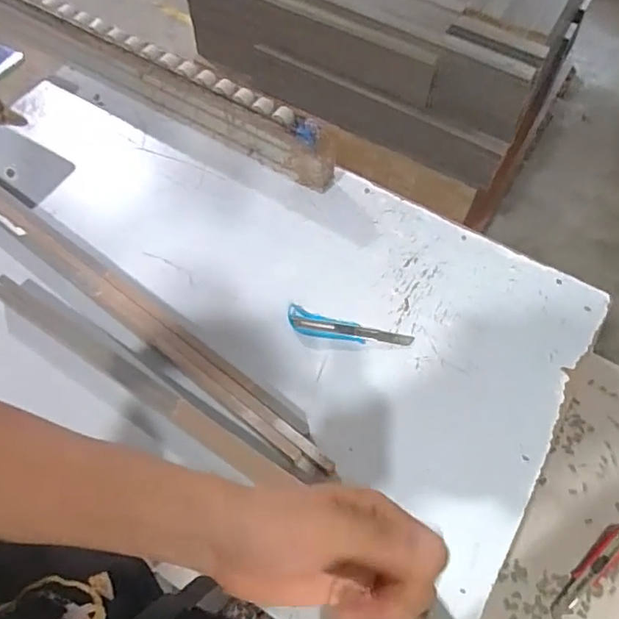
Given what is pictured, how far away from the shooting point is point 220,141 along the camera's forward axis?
3.531 ft

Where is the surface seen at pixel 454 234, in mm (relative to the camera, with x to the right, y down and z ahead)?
(268, -138, 969)

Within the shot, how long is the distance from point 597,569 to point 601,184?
181.9 centimetres

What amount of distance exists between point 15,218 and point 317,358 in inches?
22.64

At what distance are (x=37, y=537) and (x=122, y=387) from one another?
1.456 ft

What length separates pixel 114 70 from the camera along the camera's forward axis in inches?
43.74

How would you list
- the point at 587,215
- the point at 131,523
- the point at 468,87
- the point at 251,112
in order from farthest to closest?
the point at 587,215, the point at 468,87, the point at 251,112, the point at 131,523

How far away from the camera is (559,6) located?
1602 mm

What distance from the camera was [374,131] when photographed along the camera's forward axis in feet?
5.236

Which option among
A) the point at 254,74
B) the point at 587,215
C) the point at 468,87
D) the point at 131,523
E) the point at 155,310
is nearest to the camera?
the point at 131,523

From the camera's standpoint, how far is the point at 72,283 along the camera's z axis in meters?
0.930

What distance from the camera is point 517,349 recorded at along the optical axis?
84.0 centimetres

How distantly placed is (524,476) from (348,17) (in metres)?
1.259

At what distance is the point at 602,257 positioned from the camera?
1.944 meters

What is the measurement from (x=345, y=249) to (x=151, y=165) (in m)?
0.412

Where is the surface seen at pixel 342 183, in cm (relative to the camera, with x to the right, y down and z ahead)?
(6.6, -24.2, 103.4)

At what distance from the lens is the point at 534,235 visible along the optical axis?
198.1cm

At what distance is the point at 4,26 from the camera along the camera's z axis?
122.7cm

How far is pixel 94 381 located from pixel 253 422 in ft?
0.872

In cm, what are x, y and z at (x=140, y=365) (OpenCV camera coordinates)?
(-25.8, 8.7, 83.5)

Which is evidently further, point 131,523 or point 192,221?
point 192,221

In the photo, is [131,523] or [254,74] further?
[254,74]

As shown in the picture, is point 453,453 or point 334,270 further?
point 334,270
